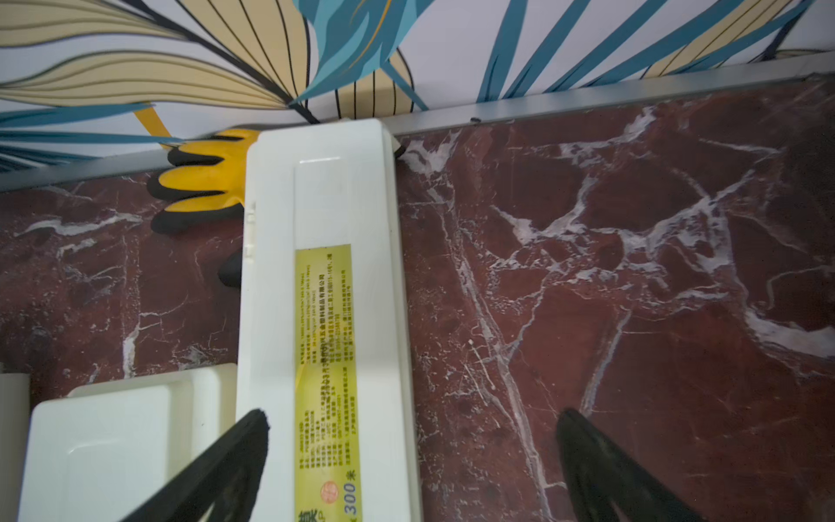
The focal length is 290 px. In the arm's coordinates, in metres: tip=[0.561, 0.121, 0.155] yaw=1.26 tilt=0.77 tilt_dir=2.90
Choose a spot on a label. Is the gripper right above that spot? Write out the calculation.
Label: pixel (328, 490)
Going straight down, the gripper lands at: (424, 385)
Gap right in the picture ≈ -0.041 m
Gap up in the picture ≈ -0.034 m
Picture right, in the arm's axes = (cos(yaw), sin(yaw)) = (cos(1.26), sin(1.26)) = (0.306, 0.952)
Picture up, in the arm's axes = (-sin(yaw), cos(yaw)) = (-0.952, 0.306)
Move = gap right × picture right + gap up × picture up = -0.041 × (0.306, 0.952) + (-0.034) × (-0.952, 0.306) = (0.020, -0.049) m
Target = tip + move = (0.561, 0.121) + (0.020, -0.049) = (0.581, 0.072) m
Distance to move = √(0.020² + (-0.049)²) = 0.053 m
Lined up (within 0.02 m)? 0.053 ≥ 0.02, so no
